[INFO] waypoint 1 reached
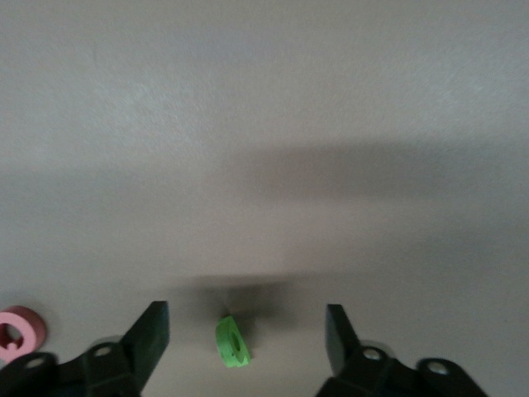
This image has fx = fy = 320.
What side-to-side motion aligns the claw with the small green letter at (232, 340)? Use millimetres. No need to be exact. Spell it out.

ten millimetres to the left

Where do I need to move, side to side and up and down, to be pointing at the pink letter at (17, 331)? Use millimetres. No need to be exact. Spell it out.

one hundred forty-five millimetres to the left, twenty-one millimetres down

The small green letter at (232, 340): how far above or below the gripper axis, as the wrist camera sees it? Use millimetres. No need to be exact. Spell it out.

twenty millimetres down

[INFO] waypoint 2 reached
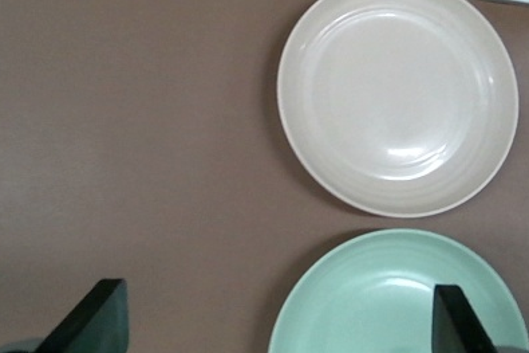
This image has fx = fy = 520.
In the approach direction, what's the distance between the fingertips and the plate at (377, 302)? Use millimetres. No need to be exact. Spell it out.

two hundred twenty-eight millimetres

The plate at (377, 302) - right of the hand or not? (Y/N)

Y

